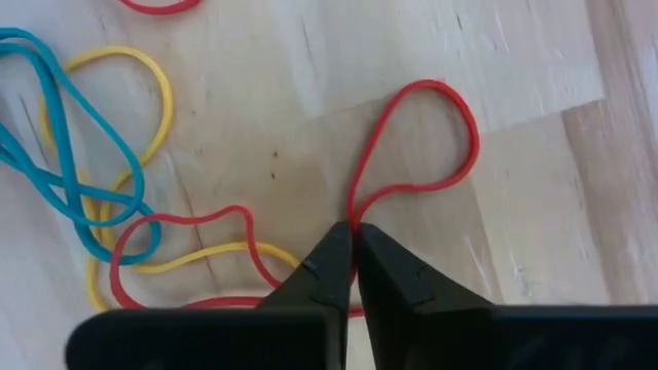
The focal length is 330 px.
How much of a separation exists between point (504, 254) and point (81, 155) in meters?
0.14

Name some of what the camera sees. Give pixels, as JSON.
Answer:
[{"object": "thin red rubber band", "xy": [412, 144]}]

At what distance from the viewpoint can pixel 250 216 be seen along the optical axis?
4.44 inches

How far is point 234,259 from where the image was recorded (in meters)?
0.12

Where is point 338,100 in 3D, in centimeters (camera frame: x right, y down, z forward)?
(0.3, -2.6, 10.6)

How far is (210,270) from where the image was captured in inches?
4.59

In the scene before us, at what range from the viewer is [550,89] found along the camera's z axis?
4.00 inches

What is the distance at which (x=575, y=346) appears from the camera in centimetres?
3.6

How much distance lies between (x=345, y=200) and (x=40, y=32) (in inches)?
4.40

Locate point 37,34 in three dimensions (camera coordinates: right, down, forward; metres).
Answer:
(-0.093, -0.048, 0.106)

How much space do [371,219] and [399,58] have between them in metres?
0.05

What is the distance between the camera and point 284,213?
0.11 m

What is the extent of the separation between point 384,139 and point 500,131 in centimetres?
3.6

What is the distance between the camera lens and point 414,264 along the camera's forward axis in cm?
7.7

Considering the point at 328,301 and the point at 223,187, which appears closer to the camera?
the point at 328,301

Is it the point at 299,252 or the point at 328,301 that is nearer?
the point at 328,301

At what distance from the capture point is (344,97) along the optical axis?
10.5cm
